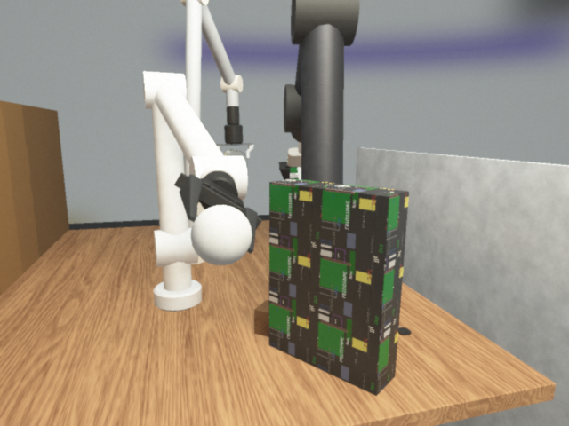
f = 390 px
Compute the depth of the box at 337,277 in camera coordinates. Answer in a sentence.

I'd say 55.1 centimetres.

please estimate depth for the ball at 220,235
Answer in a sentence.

I'd estimate 34.3 centimetres.

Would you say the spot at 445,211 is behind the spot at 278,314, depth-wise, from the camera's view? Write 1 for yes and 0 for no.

1

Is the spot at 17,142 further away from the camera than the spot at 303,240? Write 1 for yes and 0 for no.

1

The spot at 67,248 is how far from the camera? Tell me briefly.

Approximately 119.9 centimetres.

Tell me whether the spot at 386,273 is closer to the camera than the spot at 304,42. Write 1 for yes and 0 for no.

1

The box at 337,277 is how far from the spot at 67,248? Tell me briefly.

About 98.1 centimetres apart.

